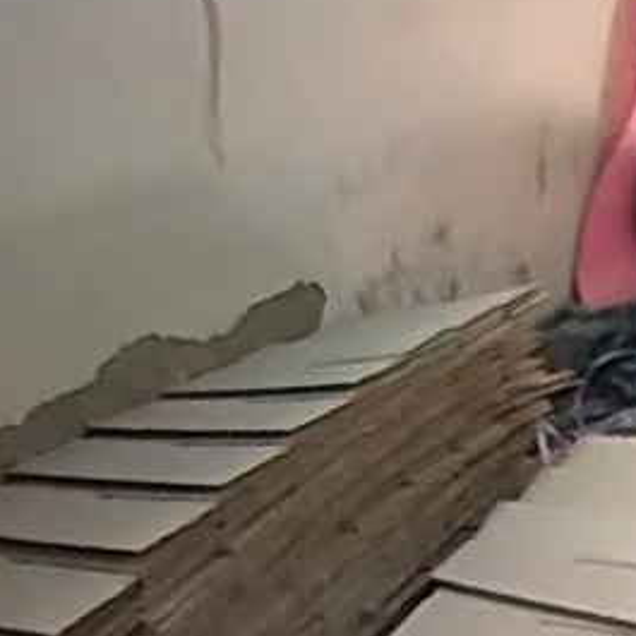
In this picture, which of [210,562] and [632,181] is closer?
[210,562]

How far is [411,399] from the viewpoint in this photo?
1.06 metres

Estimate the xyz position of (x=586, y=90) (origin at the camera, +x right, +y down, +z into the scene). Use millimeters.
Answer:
(347, -294, 1864)

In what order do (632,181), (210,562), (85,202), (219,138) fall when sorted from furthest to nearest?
(632,181)
(219,138)
(85,202)
(210,562)

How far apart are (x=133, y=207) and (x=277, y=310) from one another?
220 millimetres

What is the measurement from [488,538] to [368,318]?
332 mm

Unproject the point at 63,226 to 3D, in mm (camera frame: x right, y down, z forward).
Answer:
(-169, -60, 984)

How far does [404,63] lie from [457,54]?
5.43 inches

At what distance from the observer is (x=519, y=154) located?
171.2 cm

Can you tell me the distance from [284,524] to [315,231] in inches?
16.11

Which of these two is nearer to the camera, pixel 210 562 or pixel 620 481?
pixel 210 562

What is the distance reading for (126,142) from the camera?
1.01 meters

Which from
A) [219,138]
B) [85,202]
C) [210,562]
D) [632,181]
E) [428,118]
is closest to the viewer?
[210,562]

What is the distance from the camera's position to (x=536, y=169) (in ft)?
5.76

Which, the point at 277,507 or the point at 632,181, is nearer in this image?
the point at 277,507

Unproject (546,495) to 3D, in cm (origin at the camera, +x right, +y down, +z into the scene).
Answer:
(18.7, 14.6, 118.0)

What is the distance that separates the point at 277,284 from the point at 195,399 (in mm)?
205

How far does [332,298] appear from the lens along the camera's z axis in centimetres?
131.4

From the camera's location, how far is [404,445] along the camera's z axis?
1063 mm

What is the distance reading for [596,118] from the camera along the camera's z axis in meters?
1.91

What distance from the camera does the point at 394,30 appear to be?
1.37 meters

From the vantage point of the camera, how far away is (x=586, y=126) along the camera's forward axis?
73.70 inches

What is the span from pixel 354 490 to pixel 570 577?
0.18 meters
